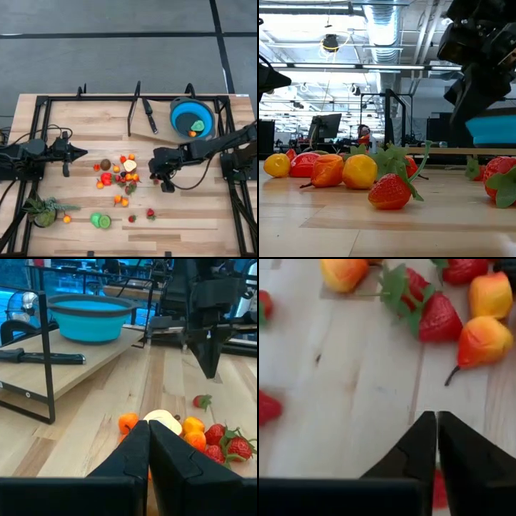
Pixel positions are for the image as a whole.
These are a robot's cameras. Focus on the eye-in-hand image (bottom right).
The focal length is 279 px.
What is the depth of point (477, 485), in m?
0.060
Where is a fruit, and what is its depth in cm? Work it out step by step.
Location: (481, 341)
Endpoints: (462, 328), (480, 364)
Size in pixels = √((480 − 462)² + (364 − 328)²) = 40 px
Actual size ≈ 2.4 cm
Distance from the camera = focal length × actual size / size in pixels = 279 × 2.4 / 40 = 16.7 cm
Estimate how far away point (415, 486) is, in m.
0.035
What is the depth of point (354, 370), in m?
0.196
